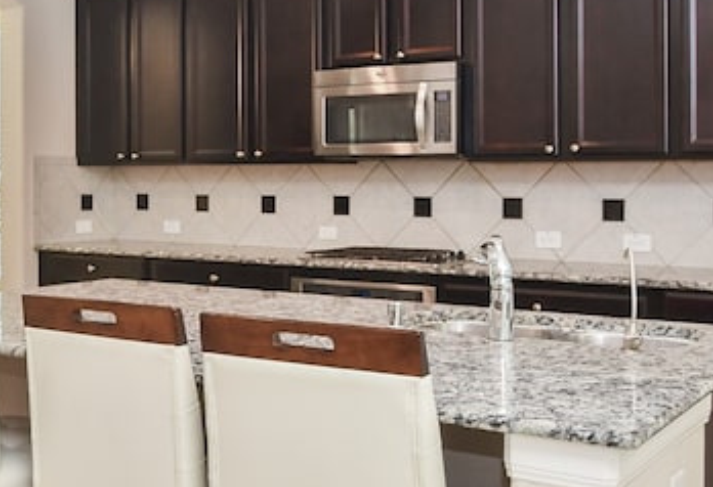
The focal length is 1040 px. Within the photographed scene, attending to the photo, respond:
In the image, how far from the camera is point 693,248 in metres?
4.54

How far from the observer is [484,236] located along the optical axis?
198 inches

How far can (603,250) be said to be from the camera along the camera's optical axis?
15.5 feet

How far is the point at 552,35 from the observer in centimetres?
443

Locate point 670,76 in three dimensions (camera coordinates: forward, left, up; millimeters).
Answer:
(4207, -1231, 660)

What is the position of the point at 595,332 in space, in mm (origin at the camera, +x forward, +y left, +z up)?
(2705, -595, -222)

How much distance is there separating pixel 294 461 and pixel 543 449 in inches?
16.3

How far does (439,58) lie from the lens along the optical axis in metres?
4.66

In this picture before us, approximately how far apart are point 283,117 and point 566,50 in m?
1.49

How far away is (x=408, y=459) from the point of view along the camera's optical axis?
1681 mm

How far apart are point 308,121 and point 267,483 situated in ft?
11.3

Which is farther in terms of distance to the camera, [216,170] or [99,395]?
[216,170]

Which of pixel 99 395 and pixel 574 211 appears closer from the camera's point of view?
pixel 99 395

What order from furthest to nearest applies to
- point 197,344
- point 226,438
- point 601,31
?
point 601,31 → point 197,344 → point 226,438

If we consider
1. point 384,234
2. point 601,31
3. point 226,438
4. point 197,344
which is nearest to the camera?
point 226,438

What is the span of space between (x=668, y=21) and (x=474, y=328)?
195 centimetres

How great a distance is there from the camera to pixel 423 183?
518 centimetres

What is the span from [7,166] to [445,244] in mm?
2567

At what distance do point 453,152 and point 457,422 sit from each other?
2996 millimetres

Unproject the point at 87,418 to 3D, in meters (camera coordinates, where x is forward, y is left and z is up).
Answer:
(2.09, 0.54, -0.35)

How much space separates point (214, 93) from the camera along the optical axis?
17.8ft

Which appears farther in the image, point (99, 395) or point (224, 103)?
point (224, 103)

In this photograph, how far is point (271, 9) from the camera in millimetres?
5185
